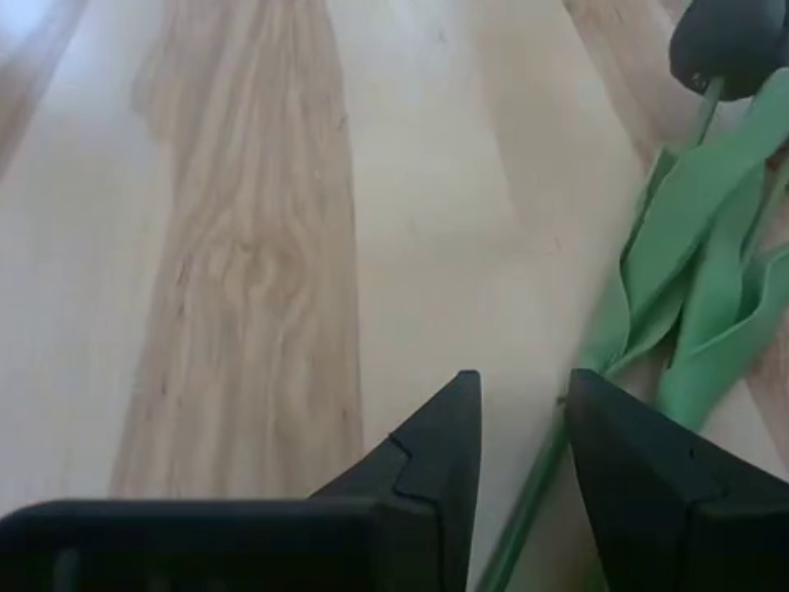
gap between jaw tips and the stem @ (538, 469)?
0.016 metres

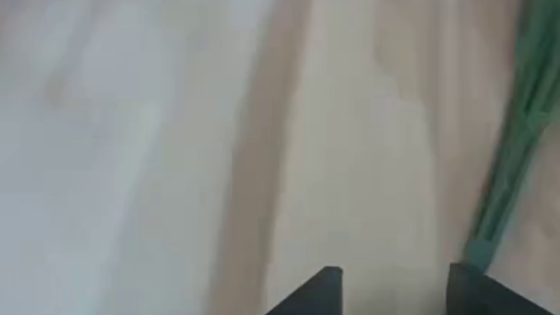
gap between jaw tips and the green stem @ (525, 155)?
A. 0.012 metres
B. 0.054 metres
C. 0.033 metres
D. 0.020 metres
B

